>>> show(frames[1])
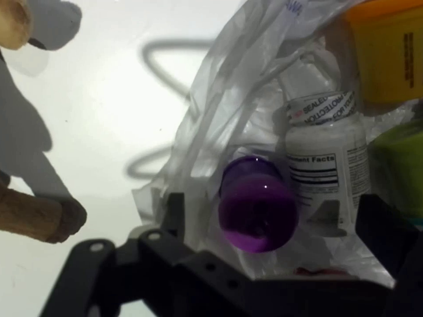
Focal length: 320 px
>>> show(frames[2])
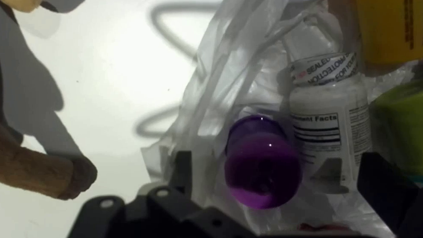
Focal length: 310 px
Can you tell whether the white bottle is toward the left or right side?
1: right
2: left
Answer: 1
